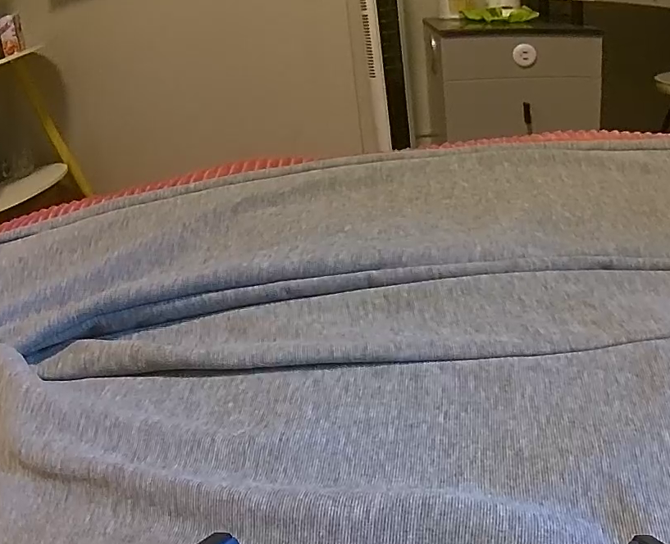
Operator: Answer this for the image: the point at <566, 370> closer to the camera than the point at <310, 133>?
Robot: Yes.
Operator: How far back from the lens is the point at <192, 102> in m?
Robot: 1.93 meters.
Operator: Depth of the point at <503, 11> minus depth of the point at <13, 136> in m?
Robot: -0.42 meters.
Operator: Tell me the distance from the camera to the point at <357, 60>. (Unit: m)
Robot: 1.86 meters.
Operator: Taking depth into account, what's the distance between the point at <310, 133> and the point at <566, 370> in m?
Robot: 1.77 meters.
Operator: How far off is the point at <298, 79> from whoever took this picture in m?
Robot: 1.90 meters.
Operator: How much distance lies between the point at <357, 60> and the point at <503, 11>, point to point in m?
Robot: 0.51 meters.
